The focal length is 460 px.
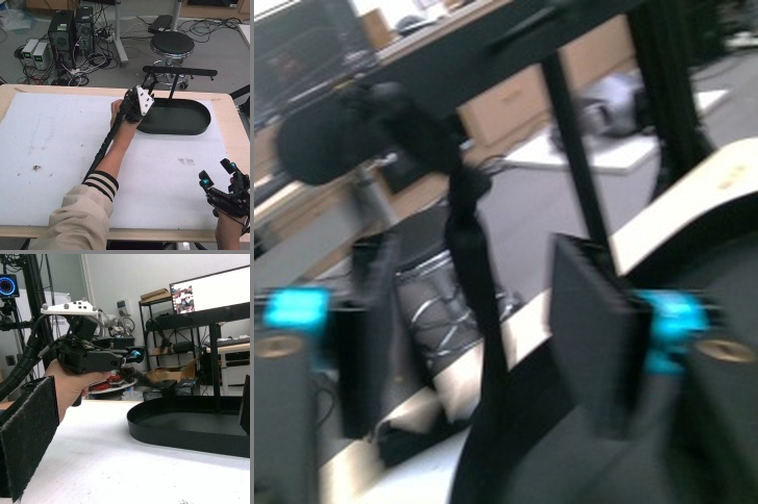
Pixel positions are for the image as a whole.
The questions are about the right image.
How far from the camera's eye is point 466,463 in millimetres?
209

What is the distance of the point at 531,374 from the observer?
25.1 cm

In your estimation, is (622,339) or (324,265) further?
(324,265)

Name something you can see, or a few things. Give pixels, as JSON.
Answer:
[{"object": "black bow tie", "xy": [471, 257]}]

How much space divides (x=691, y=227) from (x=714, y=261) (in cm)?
2.6

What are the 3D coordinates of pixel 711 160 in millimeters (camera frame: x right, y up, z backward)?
(181, 83, -446)

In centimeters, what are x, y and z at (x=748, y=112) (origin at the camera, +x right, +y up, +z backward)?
(102.5, 60.2, -215.0)

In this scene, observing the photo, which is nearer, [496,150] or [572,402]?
[572,402]

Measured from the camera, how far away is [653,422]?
0.232m

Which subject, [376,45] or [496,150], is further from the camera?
[496,150]

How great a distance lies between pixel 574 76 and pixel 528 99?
0.358 m

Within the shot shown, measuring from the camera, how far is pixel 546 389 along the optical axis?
0.255 m

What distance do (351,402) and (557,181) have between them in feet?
7.327

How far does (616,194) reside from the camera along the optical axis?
1.900 metres

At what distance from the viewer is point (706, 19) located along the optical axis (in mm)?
2759

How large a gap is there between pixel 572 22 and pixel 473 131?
2.603 metres

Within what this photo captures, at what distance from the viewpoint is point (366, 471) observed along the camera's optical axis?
264mm

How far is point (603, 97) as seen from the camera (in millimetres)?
2160
